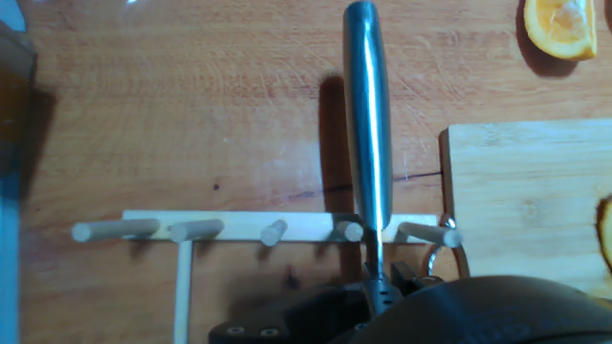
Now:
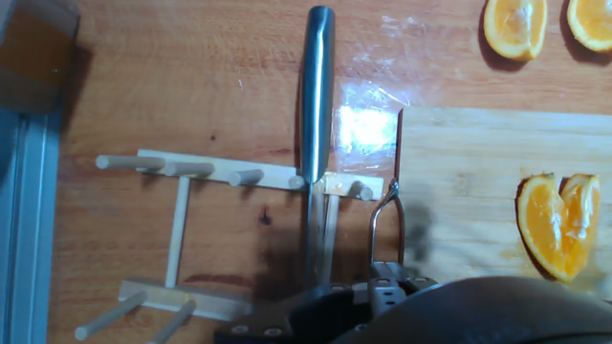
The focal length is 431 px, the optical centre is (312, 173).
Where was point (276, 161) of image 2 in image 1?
[299, 208]
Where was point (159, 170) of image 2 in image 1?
[151, 235]
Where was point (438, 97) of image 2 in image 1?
[483, 113]
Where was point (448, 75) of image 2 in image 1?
[491, 87]
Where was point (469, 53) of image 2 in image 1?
[510, 60]
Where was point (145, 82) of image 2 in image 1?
[126, 127]
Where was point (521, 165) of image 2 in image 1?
[596, 183]
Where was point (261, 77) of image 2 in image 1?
[269, 108]
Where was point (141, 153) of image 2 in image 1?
[127, 215]
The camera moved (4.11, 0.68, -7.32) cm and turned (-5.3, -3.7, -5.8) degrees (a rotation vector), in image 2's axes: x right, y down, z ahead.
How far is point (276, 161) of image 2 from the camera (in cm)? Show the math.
Same point in image 1: (299, 208)
Lens distortion: small
Corrected for the turn = (299, 208) rotated by (5.3, 3.7, 5.8) degrees = (325, 168)
Shift in x = 325 − 276 = 49 px
Pixels from centre = 325 − 312 = 13 px
Depth = (focal length × move right − pixels from centre × move ahead) ÷ shift = (431 × 4.11 − 13 × (-7.32)) ÷ 49 = (1771.41 − (-95.16)) ÷ 49 = 1866.57 ÷ 49 = 38.1 cm
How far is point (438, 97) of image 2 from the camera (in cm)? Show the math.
Same point in image 1: (483, 113)
Lens distortion: small
Corrected for the turn = (483, 113) rotated by (5.3, 3.7, 5.8) degrees = (527, 89)
Shift in x = 527 − 438 = 89 px
Pixels from centre = 527 − 312 = 215 px
Depth = (focal length × move right − pixels from centre × move ahead) ÷ shift = (431 × 4.11 − 215 × (-7.32)) ÷ 89 = (1771.41 − (-1573.8)) ÷ 89 = 3345.21 ÷ 89 = 37.6 cm
